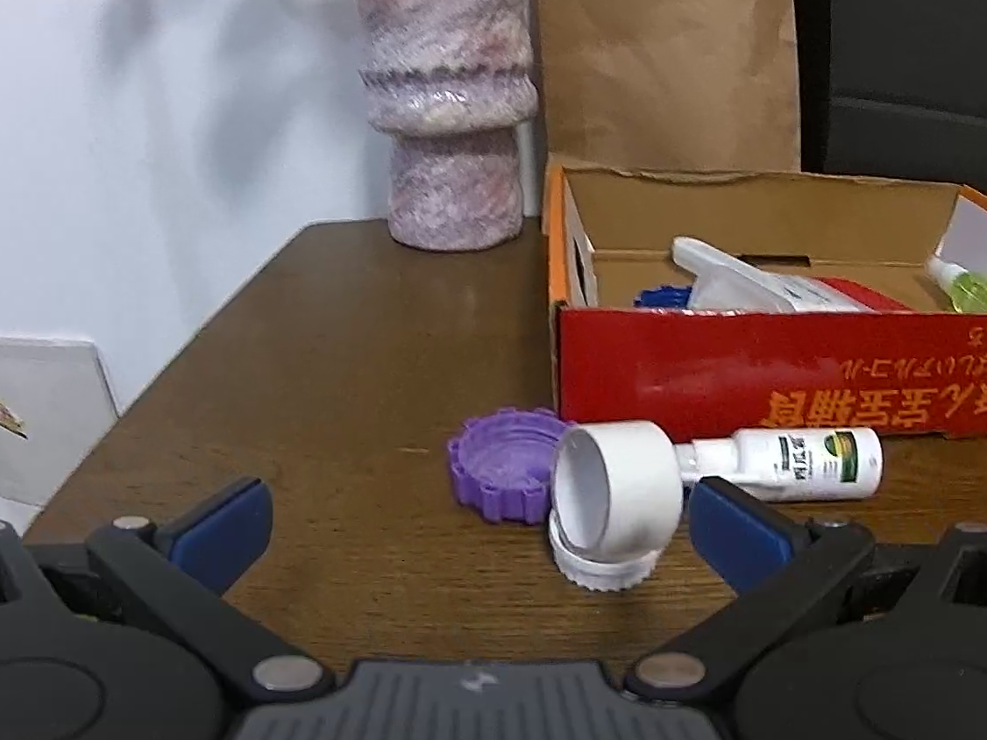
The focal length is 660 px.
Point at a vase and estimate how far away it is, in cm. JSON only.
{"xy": [443, 18], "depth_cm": 41.4}
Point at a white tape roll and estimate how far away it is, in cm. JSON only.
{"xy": [614, 473], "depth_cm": 18.6}
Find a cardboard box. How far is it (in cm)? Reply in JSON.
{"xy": [931, 366], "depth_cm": 23.5}
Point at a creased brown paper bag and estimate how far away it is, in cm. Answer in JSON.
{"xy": [668, 34], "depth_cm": 45.4}
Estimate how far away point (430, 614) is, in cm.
20.6
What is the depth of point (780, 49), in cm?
44.2
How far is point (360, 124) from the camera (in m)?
0.59
